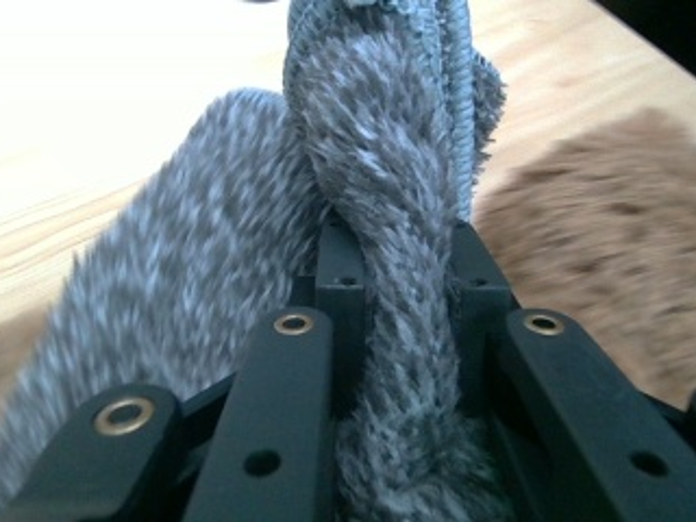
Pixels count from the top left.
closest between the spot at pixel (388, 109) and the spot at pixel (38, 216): The spot at pixel (388, 109)
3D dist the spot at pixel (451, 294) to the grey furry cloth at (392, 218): 0.018 m
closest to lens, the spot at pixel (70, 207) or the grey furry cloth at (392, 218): The grey furry cloth at (392, 218)
